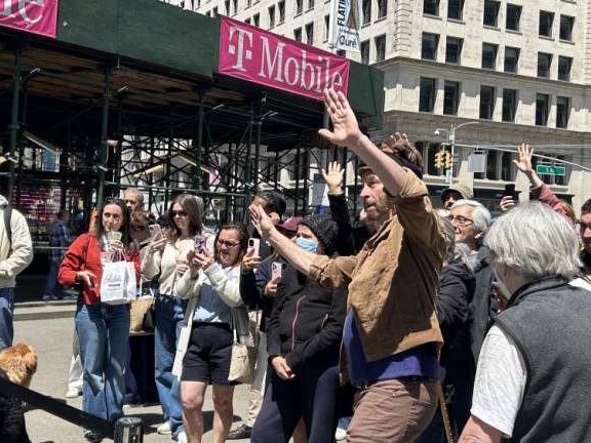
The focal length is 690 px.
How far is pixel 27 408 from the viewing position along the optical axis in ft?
19.8

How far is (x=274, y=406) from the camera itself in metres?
3.88

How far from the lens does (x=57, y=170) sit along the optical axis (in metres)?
18.1

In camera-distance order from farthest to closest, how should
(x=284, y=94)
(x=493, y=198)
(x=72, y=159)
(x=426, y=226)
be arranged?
(x=493, y=198)
(x=72, y=159)
(x=284, y=94)
(x=426, y=226)

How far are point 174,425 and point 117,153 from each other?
12104mm

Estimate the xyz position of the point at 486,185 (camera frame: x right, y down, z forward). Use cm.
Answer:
(1342, -256, 4876)

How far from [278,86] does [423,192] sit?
11144 millimetres

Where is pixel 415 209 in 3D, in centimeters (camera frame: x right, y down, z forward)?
(46, -5, 269)

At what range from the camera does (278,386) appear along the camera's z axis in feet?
12.9

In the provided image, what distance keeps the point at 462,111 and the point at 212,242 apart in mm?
44720

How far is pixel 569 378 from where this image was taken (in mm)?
2110

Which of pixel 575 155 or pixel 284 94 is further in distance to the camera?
pixel 575 155

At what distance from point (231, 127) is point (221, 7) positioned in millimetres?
49303

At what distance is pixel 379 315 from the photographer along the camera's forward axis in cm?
296

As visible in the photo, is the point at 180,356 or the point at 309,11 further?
the point at 309,11

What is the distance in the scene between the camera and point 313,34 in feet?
170

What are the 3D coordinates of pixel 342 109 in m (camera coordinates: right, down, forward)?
(0.18, -0.42, 2.61)

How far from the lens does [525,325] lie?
213 centimetres

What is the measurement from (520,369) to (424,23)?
155 feet

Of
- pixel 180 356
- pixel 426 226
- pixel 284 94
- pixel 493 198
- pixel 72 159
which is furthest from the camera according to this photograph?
pixel 493 198

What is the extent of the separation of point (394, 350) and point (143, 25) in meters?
9.50

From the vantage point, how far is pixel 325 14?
49.9 m

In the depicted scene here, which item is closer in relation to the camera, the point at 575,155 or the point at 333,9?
the point at 333,9
